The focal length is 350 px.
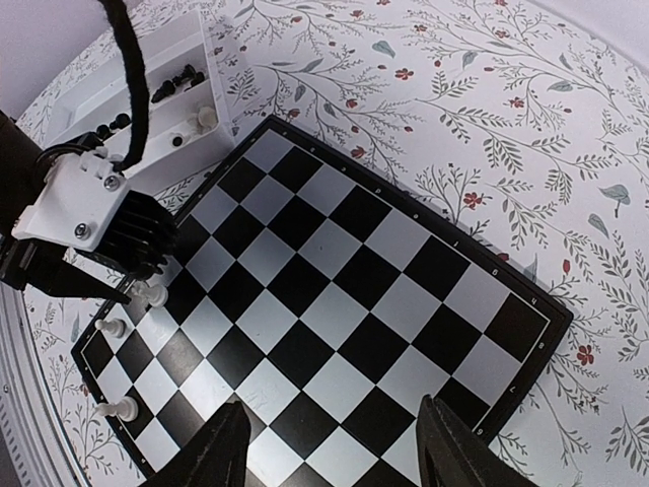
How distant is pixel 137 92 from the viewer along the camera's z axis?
0.321 feet

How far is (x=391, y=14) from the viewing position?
332 mm

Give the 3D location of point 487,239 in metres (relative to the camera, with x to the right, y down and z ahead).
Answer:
(0.112, -0.001, 0.223)

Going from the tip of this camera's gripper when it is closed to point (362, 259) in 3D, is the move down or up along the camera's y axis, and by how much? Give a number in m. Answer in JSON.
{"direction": "up", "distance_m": 0.041}

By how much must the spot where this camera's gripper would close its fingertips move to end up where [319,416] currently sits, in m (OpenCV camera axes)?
(-0.005, 0.052, 0.095)

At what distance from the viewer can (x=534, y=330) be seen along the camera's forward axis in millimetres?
180

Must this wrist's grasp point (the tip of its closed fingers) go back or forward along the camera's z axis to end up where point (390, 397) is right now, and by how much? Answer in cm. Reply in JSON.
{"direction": "forward", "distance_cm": 9.2}

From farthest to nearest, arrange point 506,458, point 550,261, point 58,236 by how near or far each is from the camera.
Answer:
point 550,261, point 506,458, point 58,236

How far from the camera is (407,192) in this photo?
248 millimetres

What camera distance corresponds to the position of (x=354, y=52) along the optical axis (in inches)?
12.46

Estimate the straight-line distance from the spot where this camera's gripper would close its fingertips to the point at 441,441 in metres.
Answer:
0.034

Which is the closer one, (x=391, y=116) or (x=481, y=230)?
(x=481, y=230)

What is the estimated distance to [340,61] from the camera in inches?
12.41

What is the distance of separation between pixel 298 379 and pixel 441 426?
5.44 inches

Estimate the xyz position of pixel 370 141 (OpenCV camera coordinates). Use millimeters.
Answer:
(36, -81, 271)

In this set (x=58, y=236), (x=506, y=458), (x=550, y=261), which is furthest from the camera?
(x=550, y=261)

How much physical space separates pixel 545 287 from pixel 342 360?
14.5 cm

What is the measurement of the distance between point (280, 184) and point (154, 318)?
5.50 inches

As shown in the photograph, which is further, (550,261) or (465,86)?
(465,86)

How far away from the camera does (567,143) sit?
23.4 centimetres

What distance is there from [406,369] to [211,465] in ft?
0.476

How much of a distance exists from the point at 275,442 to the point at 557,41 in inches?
17.93

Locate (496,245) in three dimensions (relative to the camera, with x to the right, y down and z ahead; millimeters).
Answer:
(118, 3, 220)

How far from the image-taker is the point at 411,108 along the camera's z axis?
0.905 ft

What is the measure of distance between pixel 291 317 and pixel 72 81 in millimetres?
610

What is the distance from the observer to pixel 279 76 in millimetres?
324

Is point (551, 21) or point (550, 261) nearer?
point (550, 261)
